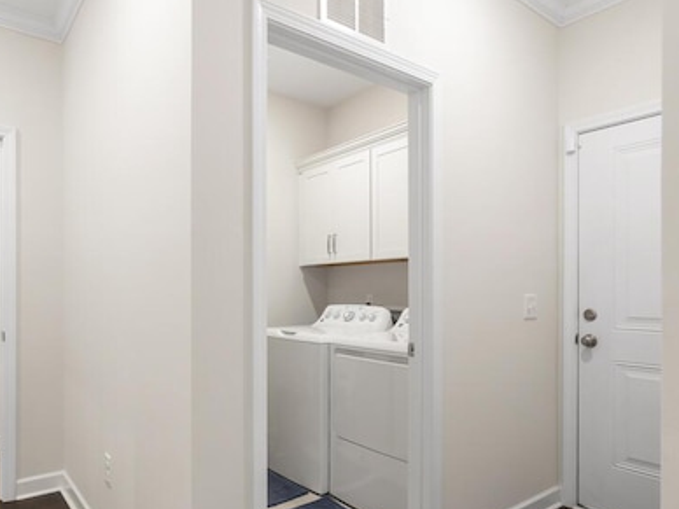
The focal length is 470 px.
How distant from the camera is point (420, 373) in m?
2.12

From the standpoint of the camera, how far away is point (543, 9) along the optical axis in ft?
9.47

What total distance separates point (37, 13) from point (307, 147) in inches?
83.3

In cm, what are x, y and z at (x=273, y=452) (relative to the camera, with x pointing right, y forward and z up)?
(-47, 317, -139)

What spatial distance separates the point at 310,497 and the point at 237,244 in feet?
6.53

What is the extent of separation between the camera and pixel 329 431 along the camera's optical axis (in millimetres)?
2797

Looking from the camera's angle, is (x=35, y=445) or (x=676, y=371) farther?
(x=35, y=445)

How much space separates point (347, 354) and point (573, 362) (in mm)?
1283

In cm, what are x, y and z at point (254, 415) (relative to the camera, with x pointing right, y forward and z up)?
(-28, 146, -52)

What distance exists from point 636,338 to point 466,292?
3.48ft

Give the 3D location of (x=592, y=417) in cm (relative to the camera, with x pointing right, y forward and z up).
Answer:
(139, 277, -92)

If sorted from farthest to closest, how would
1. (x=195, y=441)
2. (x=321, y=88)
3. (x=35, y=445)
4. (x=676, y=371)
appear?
(x=321, y=88) > (x=35, y=445) > (x=195, y=441) > (x=676, y=371)

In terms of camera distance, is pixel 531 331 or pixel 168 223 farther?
pixel 531 331

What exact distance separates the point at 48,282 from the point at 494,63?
2.81 m

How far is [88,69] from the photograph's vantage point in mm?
2403

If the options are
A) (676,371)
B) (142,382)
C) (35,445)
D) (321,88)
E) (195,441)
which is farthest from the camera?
(321,88)

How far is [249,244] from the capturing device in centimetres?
150

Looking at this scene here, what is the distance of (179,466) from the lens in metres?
1.39

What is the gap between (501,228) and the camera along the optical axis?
255 centimetres

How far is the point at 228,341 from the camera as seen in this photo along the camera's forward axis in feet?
4.70

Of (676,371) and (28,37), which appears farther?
(28,37)

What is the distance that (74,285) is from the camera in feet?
8.47

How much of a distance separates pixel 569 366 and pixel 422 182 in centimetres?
149
